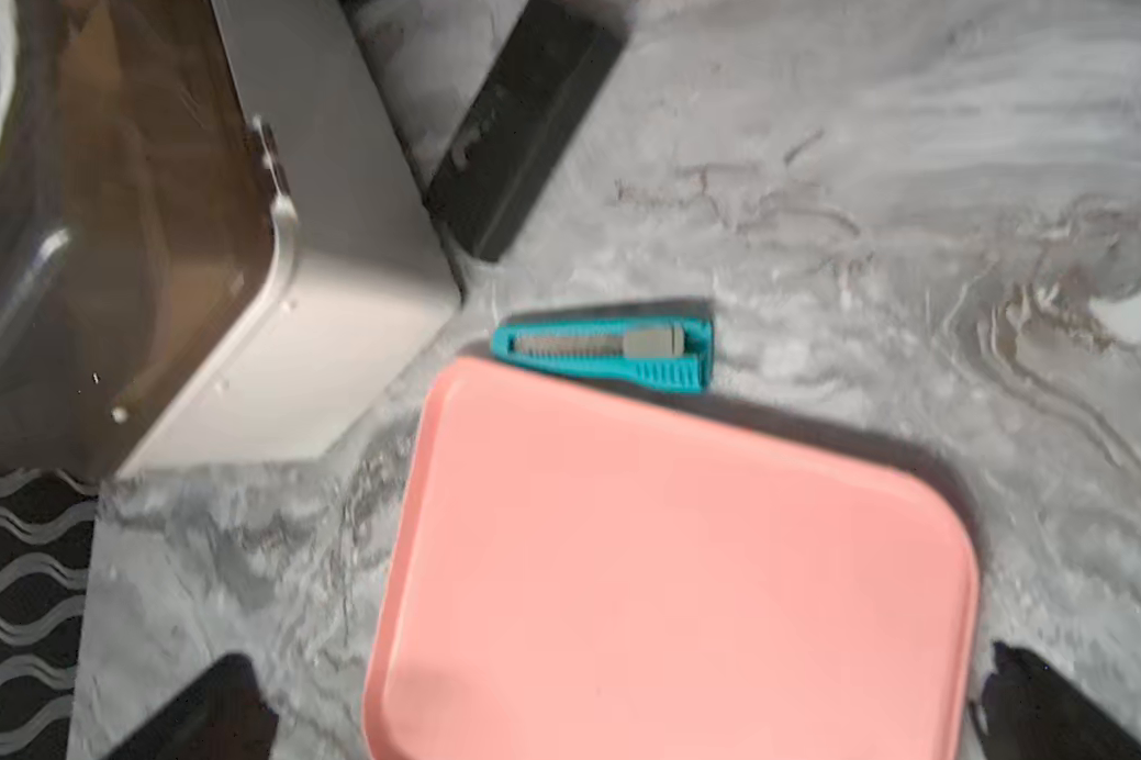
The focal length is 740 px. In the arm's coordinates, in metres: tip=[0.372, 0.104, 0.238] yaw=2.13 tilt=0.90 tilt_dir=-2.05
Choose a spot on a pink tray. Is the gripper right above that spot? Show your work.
Pink tray: at (675, 646)
Going straight down, the gripper lands at: (955, 574)
Error right in the image ≈ -0.124 m
Error up in the image ≈ -0.034 m
Image right, in the arm's axes = (cos(yaw), sin(yaw)) = (cos(2.13), sin(2.13)) = (-0.531, 0.848)
Image up, in the arm's axes = (-sin(yaw), cos(yaw)) = (-0.848, -0.531)
Move = error right × image right + error up × image up = -0.124 × (-0.531, 0.848) + (-0.034) × (-0.848, -0.531) = (0.095, -0.087) m
New position = tip + move = (0.372, 0.104) + (0.095, -0.087) = (0.467, 0.017) m
Distance to move = √(0.095² + (-0.087)²) = 0.129 m
Lined up (within 0.02 m)? 0.129 ≥ 0.02, so no
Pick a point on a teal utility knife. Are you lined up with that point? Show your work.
Teal utility knife: at (653, 349)
Going straight down, the gripper lands at: (955, 574)
Error right in the image ≈ -0.125 m
Error up in the image ≈ 0.090 m
Image right, in the arm's axes = (cos(yaw), sin(yaw)) = (cos(2.13), sin(2.13)) = (-0.531, 0.848)
Image up, in the arm's axes = (-sin(yaw), cos(yaw)) = (-0.848, -0.531)
Move = error right × image right + error up × image up = -0.125 × (-0.531, 0.848) + 0.090 × (-0.848, -0.531) = (-0.010, -0.154) m
New position = tip + move = (0.372, 0.104) + (-0.010, -0.154) = (0.362, -0.050) m
Distance to move = √((-0.010)² + (-0.154)²) = 0.154 m
Lined up (within 0.02 m)? 0.154 ≥ 0.02, so no
